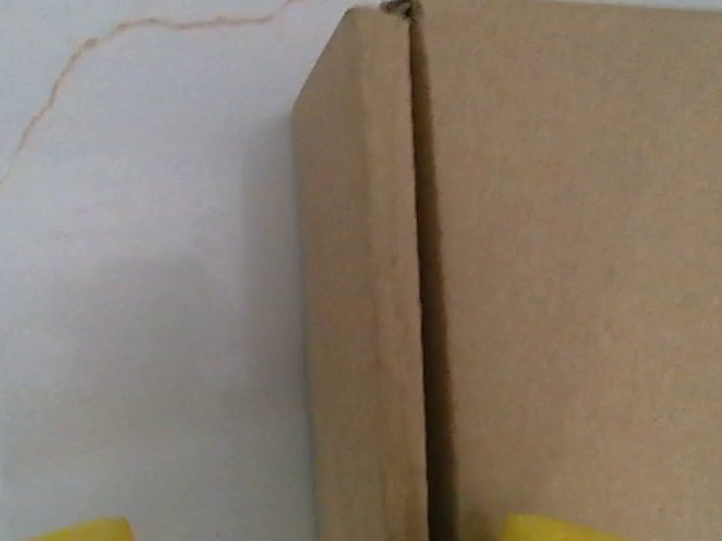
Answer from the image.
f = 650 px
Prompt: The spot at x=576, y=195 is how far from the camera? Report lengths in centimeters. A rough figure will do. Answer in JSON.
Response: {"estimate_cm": 10}

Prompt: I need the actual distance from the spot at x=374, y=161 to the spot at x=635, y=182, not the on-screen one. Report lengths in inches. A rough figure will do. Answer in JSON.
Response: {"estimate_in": 2}

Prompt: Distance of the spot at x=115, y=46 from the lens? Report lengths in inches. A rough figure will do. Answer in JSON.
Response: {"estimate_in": 5}

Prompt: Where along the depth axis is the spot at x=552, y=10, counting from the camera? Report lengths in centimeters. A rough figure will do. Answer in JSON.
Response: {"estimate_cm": 11}

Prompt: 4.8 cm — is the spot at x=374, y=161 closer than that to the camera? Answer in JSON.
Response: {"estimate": false}

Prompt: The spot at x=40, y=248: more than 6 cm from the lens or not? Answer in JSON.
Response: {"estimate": true}

